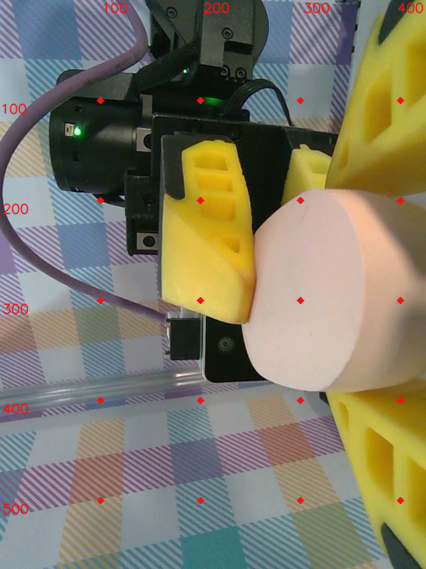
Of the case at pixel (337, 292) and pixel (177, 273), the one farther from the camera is pixel (177, 273).
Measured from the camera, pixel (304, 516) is 21.5 inches away.
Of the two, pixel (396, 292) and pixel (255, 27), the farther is pixel (255, 27).
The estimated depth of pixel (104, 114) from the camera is 7.7 inches.
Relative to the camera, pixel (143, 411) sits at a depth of 30.2 inches.
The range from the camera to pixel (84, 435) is 27.8 inches.
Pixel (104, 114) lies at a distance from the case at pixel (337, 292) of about 7.5 inches.
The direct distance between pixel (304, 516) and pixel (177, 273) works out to 23.5 inches.
